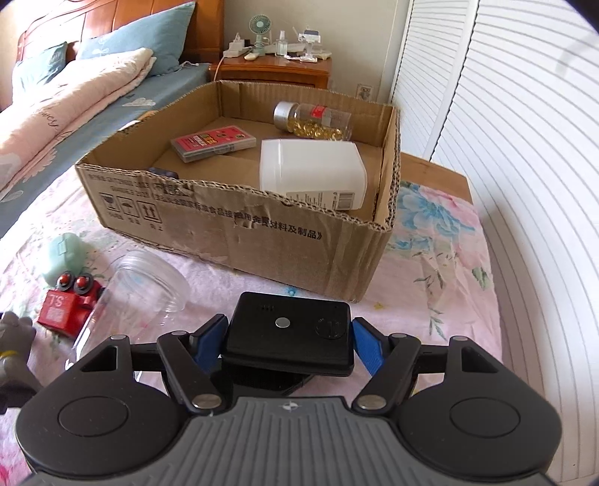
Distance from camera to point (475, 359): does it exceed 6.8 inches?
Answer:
no
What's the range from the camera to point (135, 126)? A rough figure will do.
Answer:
23 centimetres
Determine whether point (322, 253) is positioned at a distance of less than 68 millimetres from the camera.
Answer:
no
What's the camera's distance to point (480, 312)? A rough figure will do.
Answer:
19 centimetres
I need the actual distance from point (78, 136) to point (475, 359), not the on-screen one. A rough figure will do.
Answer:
91 centimetres
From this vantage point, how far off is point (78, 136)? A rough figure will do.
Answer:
57 centimetres
